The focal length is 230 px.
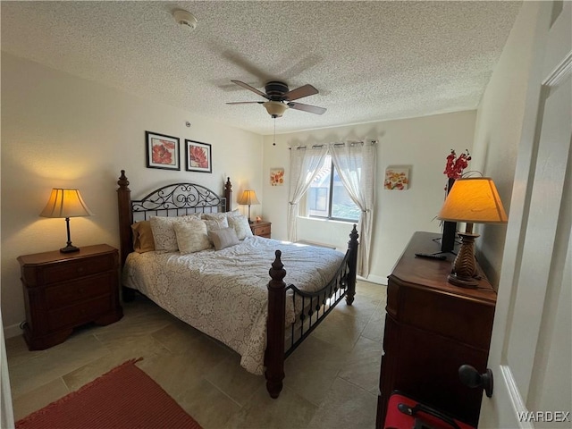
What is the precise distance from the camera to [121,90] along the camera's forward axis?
269 cm

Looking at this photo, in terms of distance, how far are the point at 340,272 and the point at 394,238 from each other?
1.41 meters

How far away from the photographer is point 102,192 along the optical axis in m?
2.65

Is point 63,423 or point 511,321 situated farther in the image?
point 63,423

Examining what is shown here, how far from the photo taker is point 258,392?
1.71 m

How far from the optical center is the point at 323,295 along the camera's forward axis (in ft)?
7.68

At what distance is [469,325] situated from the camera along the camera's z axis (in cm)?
102

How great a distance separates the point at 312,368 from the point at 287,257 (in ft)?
3.52

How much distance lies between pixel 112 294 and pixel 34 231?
36.0 inches

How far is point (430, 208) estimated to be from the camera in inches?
129

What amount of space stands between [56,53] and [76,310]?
2271mm

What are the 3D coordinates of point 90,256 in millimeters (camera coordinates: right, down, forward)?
(-1889, 402, 2258)

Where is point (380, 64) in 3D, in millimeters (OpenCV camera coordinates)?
(799, -1269, 1978)

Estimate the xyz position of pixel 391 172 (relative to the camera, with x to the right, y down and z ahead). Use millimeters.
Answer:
(1577, -632, 3475)

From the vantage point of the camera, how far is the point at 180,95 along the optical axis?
8.99ft

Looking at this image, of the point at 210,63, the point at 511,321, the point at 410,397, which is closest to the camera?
the point at 511,321

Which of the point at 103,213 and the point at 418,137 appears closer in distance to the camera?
the point at 103,213

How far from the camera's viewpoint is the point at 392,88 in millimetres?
2418

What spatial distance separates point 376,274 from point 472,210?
2.96 m

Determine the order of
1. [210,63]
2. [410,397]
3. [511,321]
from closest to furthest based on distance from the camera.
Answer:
[511,321], [410,397], [210,63]

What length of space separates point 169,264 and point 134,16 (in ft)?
6.51

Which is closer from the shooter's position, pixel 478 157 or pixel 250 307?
pixel 250 307

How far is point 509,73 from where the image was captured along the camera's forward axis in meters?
1.51
